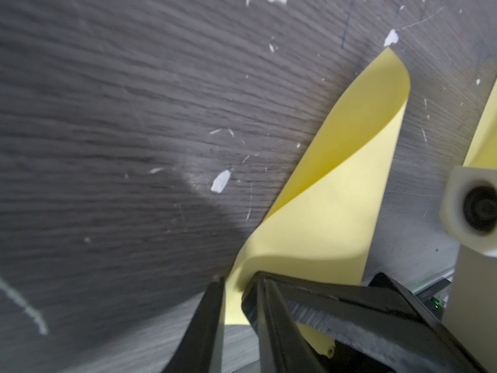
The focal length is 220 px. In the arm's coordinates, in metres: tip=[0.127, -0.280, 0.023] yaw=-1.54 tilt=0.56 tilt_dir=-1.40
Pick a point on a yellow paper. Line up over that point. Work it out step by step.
Yellow paper: at (310, 241)
Where the gripper would land: (224, 280)
Gap right in the picture ~ 0.040 m
Gap up in the picture ~ 0.014 m
Picture right, in the arm's axes = (cos(yaw), sin(yaw)) = (cos(-1.54), sin(-1.54)) = (0.031, -1.000)
Picture up, in the arm's axes = (-sin(yaw), cos(yaw)) = (1.000, 0.031)
Move = gap right * picture right + gap up * picture up = 0.040 * (0.031, -1.000) + 0.014 * (1.000, 0.031) = (0.015, -0.040) m
New position = tip + move = (0.127, -0.280) + (0.015, -0.040) = (0.142, -0.320) m
Distance to move = sqrt(0.015**2 + (-0.040)**2) = 0.043 m
Lined up already (within 0.02 m)? 0.043 >= 0.02, so no
